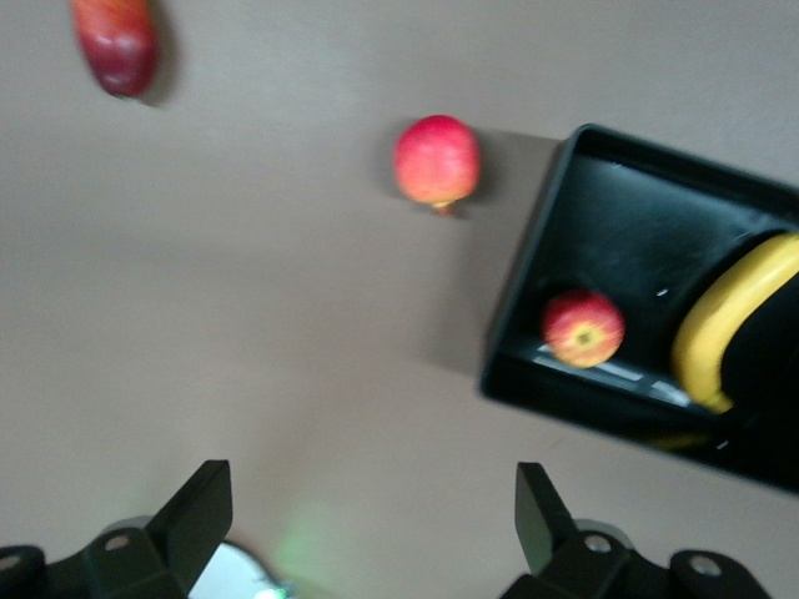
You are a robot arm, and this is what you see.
> Is it false or true that the banana lies on the side of the pomegranate opposite the left?
true
> Which half of the photo would you search to find the banana, right or left?
right
> Were the pomegranate swapped with the apple, would the pomegranate move toward the left side of the frame?
no
> With a dark bar growing down from the image's top, would the pomegranate stay uncovered longer than the apple?
no
> Should someone behind the camera, looking the same way, grab the apple with their right or left hand if they want to reach across their body?
left
